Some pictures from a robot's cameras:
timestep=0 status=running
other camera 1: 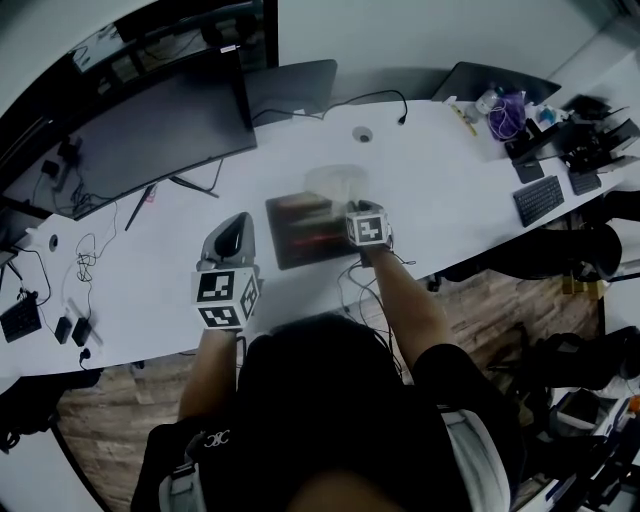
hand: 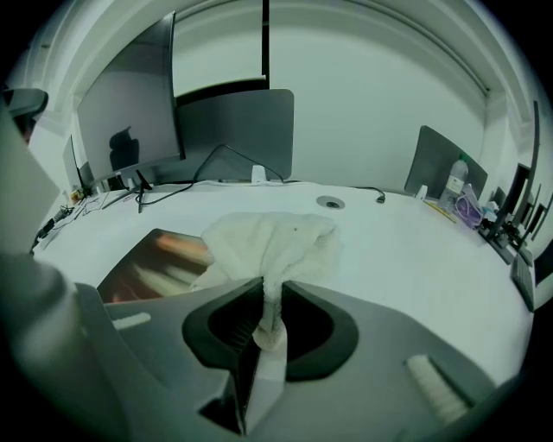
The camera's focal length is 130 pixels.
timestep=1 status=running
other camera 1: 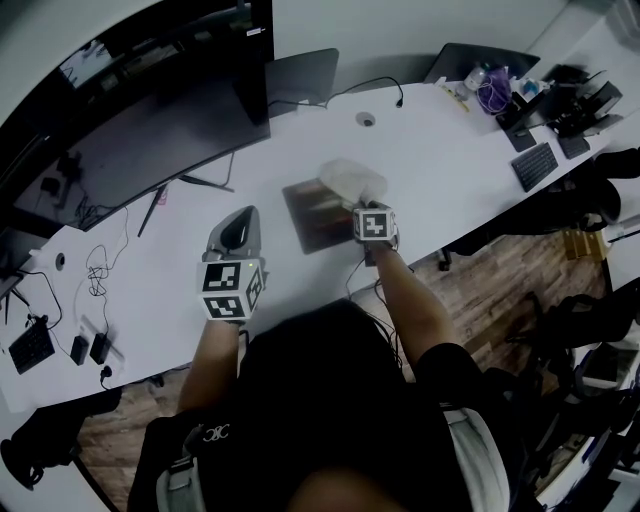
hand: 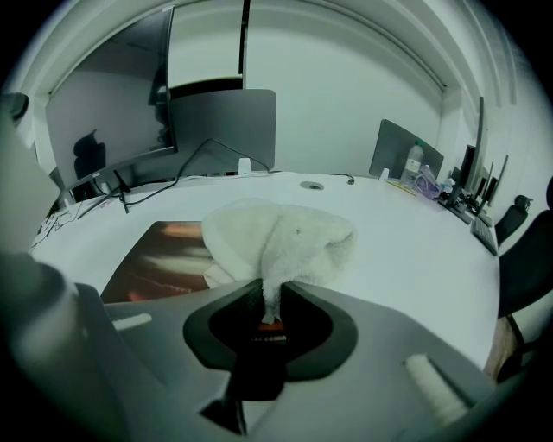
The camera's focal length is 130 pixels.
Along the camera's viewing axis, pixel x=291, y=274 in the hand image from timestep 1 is 0.104 meters out.
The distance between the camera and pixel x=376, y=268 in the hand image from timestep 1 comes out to 0.143 meters.
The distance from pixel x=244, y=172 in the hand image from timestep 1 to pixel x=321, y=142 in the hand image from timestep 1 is 0.275 meters.
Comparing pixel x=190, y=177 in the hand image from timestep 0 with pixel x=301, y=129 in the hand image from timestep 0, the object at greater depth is pixel x=301, y=129 in the hand image from timestep 0.
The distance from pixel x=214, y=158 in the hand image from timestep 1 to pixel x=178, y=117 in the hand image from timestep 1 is 0.158 meters.
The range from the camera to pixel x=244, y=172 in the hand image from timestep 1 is 0.375 meters.
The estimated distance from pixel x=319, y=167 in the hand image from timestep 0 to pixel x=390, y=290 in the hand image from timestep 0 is 0.487 meters.
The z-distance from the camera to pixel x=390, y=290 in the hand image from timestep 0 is 0.116 meters.
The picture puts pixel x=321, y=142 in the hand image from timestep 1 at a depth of 0.392 meters.
